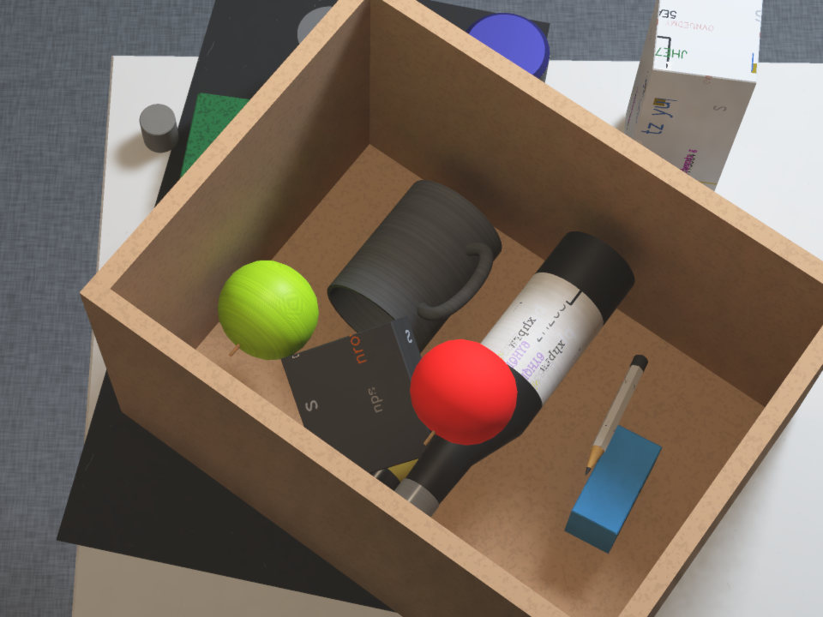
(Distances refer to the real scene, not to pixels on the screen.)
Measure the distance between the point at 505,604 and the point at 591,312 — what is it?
247mm

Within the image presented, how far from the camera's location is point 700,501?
3.663ft

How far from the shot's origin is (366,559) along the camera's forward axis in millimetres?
1238

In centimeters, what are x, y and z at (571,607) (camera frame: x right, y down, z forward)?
(11.3, 21.1, 131.0)

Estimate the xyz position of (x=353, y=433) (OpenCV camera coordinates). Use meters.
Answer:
(-0.040, 0.086, 1.276)

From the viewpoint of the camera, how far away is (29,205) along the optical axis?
228.1 centimetres

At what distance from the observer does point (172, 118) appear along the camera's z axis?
1425 millimetres

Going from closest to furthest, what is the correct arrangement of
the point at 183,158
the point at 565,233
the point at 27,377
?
the point at 565,233 < the point at 183,158 < the point at 27,377

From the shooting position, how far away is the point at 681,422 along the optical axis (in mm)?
1367

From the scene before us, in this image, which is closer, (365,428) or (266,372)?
(365,428)

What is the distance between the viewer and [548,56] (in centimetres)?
135.1

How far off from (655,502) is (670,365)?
108mm

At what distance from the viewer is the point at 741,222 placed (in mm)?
1190

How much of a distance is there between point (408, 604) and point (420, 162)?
1.145ft

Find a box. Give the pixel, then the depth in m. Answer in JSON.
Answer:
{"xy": [362, 395], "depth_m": 1.270}

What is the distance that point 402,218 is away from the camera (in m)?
1.343

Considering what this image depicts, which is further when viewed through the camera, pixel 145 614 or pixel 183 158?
pixel 183 158

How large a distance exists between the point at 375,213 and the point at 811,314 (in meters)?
0.367
